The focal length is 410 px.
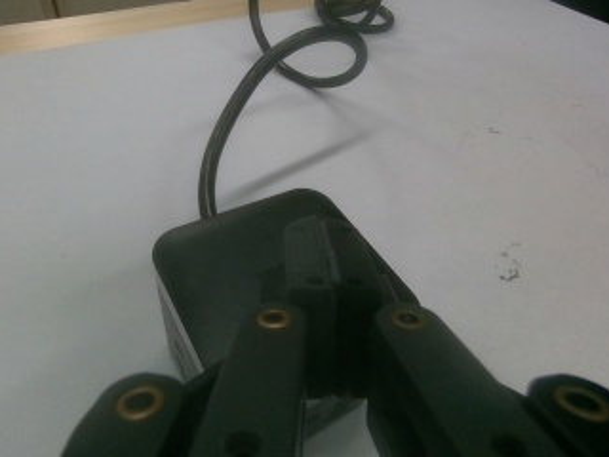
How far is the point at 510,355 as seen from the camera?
0.575 ft

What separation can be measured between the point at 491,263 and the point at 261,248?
14.2 centimetres

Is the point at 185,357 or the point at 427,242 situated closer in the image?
the point at 185,357

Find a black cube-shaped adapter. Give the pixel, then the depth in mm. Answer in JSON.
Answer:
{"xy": [221, 258], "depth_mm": 111}

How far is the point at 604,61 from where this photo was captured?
1.336 feet

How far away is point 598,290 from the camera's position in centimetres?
20.9

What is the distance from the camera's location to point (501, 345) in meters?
0.177

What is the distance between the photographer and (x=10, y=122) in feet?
0.723

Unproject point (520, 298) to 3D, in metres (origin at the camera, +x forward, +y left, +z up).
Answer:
(0.197, -0.100, -0.032)

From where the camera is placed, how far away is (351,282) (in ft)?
0.265

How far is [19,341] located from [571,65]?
0.466m

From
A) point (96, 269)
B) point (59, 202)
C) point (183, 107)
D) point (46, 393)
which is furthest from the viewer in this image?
point (183, 107)

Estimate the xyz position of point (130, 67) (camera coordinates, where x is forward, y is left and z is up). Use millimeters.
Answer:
(275, 120, 110)

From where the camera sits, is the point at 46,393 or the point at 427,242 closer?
the point at 46,393

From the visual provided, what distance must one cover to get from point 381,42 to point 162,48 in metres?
0.186

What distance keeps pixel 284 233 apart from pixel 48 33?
0.340m

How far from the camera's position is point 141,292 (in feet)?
0.544

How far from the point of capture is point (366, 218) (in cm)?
21.5
